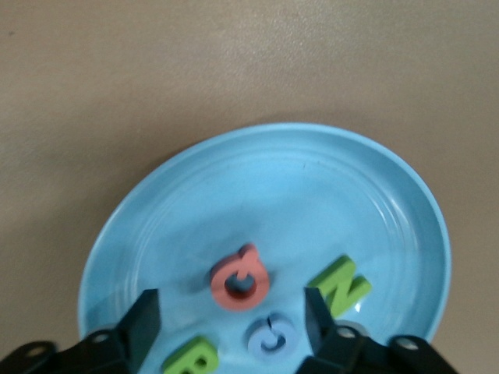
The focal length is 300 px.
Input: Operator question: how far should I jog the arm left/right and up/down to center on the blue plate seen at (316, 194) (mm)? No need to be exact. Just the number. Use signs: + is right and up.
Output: (47, 56)
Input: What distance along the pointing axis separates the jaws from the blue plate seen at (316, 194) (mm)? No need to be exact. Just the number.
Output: 9
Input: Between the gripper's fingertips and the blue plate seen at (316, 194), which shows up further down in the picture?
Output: the gripper's fingertips
